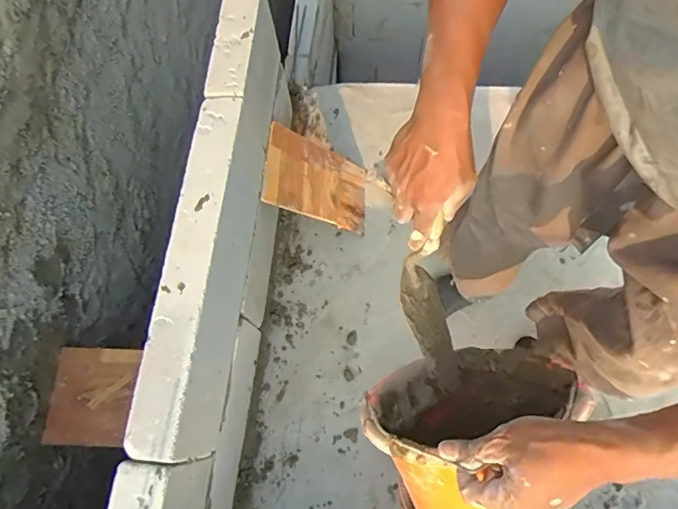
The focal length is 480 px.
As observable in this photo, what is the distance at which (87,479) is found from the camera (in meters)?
1.22

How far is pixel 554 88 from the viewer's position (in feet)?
1.69

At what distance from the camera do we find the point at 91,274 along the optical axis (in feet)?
4.03

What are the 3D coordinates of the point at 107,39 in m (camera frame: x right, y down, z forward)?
(-0.616, -0.571, 1.285)

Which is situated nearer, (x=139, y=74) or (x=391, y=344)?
(x=391, y=344)

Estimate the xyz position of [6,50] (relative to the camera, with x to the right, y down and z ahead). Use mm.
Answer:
(-640, -394, 931)

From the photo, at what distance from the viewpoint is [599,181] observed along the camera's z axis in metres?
0.53

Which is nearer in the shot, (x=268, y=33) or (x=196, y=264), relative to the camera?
(x=196, y=264)

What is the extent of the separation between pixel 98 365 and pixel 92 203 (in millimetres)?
409

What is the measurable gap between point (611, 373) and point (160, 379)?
25.17 inches

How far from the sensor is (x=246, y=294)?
96.8 cm

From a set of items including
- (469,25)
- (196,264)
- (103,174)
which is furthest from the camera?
(103,174)

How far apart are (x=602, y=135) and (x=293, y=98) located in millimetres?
982

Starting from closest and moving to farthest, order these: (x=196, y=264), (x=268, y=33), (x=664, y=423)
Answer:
1. (x=664, y=423)
2. (x=196, y=264)
3. (x=268, y=33)

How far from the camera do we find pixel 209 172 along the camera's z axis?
81.5cm

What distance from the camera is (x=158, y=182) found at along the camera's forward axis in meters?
1.62

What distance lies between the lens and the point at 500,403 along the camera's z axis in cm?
65.4

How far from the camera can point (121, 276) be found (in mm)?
1393

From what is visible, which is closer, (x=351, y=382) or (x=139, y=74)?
(x=351, y=382)

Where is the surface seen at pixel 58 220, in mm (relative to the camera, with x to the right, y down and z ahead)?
(-629, -76, 1083)

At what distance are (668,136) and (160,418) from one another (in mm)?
669

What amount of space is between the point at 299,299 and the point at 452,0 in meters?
0.86

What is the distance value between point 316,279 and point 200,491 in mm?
556
